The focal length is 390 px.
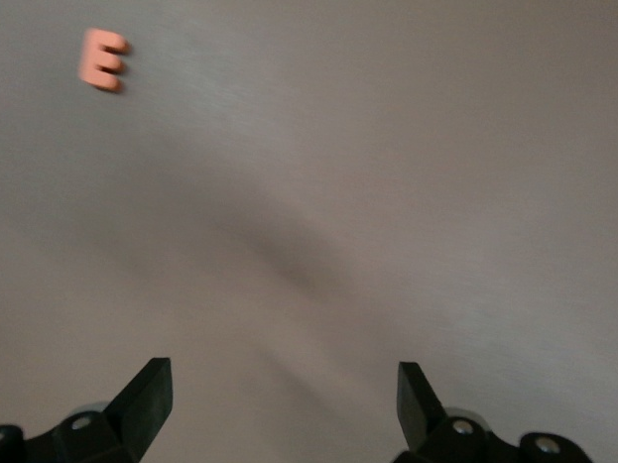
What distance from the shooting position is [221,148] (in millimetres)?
230

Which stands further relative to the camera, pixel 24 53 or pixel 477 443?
pixel 24 53

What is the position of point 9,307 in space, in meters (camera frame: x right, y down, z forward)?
(-0.189, 0.048, 0.240)

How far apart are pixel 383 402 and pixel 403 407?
10.5cm

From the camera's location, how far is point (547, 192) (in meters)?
0.226

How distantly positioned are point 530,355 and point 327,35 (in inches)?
9.01

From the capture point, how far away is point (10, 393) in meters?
0.242

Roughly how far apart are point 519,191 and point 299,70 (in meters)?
0.149

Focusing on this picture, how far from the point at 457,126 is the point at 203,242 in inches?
6.54

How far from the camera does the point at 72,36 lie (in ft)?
0.755

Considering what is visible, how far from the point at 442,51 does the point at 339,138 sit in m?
0.078

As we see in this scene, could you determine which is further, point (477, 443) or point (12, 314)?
point (12, 314)

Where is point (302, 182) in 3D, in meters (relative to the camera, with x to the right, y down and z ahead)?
(-0.004, -0.029, 0.229)

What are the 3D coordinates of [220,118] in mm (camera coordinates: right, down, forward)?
(-53, -67, 229)

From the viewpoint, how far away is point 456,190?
0.746 feet

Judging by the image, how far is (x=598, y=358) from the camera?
23.2 centimetres

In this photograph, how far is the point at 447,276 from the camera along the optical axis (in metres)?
0.230

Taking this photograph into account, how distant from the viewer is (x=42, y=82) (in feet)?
0.762

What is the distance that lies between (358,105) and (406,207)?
6.6 cm

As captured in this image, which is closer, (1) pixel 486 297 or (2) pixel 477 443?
(2) pixel 477 443

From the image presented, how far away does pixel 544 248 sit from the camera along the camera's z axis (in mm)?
228
